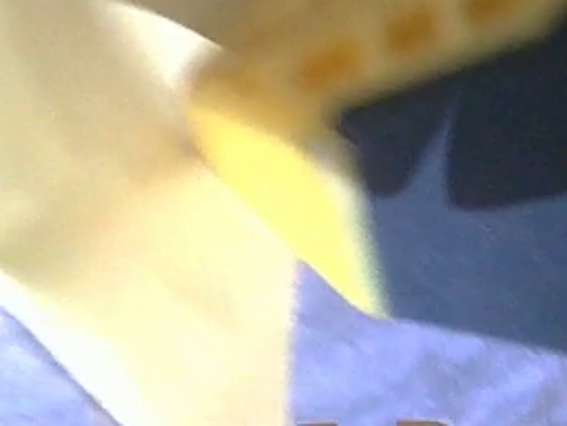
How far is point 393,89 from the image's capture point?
97 millimetres

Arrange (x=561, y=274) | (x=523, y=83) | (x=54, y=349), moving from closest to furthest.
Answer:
(x=523, y=83) < (x=561, y=274) < (x=54, y=349)

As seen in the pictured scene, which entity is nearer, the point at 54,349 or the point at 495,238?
the point at 495,238

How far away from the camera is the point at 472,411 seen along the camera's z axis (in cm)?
20.5

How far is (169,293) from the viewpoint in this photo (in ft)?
0.454

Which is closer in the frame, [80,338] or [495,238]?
[495,238]

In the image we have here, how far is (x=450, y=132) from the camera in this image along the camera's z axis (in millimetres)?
93

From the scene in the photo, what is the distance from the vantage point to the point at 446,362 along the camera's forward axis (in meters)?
0.193

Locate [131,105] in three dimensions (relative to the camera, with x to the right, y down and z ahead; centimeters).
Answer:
(-2.2, -1.6, 12.6)

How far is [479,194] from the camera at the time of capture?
0.325ft

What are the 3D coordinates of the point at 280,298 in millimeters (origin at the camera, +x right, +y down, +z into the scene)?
(0, 15, 154)

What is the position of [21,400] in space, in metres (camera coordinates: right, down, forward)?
(-0.036, 0.026, 0.126)

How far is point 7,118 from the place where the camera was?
0.377ft

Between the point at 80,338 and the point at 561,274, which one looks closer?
the point at 561,274

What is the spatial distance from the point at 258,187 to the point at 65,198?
0.027 m

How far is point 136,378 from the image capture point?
13.8cm

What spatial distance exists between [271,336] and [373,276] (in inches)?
1.79

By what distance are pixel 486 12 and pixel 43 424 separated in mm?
85

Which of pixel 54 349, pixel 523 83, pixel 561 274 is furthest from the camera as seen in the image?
pixel 54 349

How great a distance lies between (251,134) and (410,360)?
0.090m

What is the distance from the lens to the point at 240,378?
0.152 m

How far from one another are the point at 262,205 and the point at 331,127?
0.027 meters

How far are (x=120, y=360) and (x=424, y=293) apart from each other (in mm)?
49
